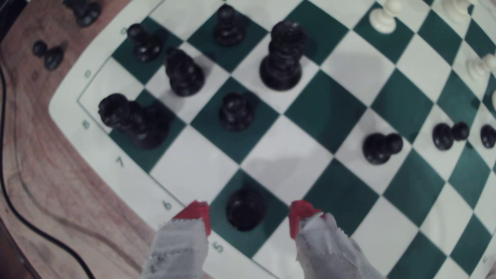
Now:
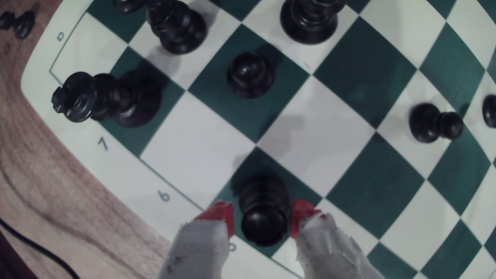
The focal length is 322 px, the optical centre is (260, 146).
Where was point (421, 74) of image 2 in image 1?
[372, 111]
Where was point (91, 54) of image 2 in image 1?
[114, 91]
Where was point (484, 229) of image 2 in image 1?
[449, 239]
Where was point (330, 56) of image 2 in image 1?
[296, 100]
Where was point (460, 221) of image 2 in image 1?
[419, 232]
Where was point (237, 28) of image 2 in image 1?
[227, 79]
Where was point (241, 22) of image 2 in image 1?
[230, 75]
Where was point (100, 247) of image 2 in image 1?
[108, 248]
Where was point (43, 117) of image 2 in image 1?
[69, 137]
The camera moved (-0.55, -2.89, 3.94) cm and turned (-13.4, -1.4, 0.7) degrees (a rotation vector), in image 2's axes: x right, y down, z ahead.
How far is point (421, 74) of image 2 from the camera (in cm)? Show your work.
Match in image 1: (372, 111)
Lens distortion: too large to triangulate
Depth ≈ 13.1 cm
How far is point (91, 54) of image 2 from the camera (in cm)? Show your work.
Match in image 1: (114, 91)
Lens distortion: too large to triangulate
Depth ≈ 13.0 cm
